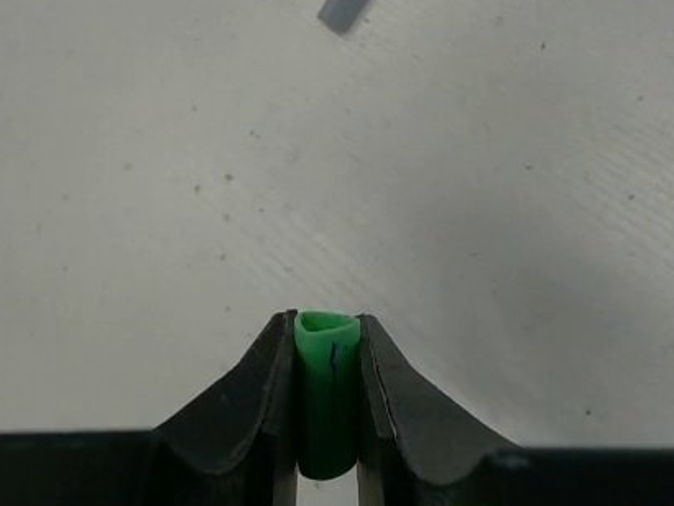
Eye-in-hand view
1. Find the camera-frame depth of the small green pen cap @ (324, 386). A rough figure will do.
0.12 m.
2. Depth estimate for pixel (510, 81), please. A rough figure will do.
0.22 m.
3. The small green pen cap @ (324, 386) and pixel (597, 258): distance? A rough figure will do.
0.12 m.
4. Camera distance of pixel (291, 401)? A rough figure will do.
0.11 m.
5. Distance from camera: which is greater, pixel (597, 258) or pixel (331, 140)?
Pixel (331, 140).
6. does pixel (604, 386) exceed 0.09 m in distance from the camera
Yes.
